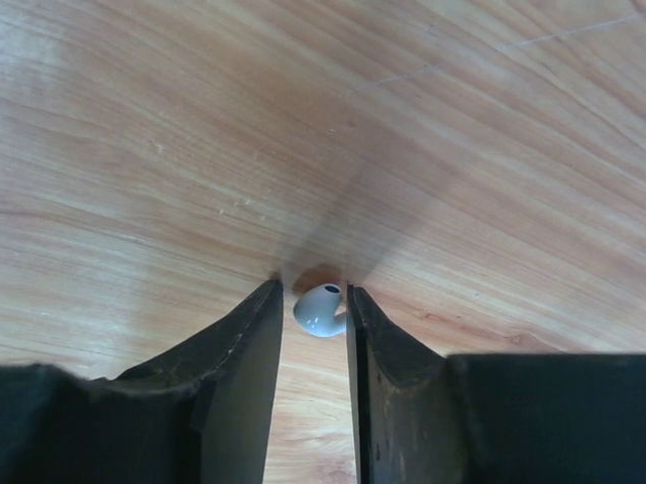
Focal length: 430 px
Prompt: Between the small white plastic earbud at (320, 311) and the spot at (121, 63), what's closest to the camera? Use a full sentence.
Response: Of the spot at (121, 63) and the small white plastic earbud at (320, 311), the one nearer the lens is the spot at (121, 63).

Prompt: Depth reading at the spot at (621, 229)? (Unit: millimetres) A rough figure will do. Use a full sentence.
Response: The distance from the camera to the spot at (621, 229) is 161 mm.

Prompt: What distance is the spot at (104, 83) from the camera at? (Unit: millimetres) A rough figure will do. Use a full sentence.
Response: The spot at (104, 83) has a depth from the camera of 99 mm.

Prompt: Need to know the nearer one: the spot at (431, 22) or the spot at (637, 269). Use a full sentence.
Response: In the depth comparison of the spot at (431, 22) and the spot at (637, 269), the closer one is the spot at (431, 22).

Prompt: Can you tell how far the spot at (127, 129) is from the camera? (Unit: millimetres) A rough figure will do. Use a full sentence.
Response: The depth of the spot at (127, 129) is 106 mm.

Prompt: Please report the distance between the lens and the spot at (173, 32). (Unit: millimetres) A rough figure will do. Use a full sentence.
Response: The distance between the lens and the spot at (173, 32) is 94 mm.

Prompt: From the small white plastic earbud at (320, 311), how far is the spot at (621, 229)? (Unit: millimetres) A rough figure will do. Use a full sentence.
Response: Taking depth into account, the small white plastic earbud at (320, 311) and the spot at (621, 229) are 118 mm apart.

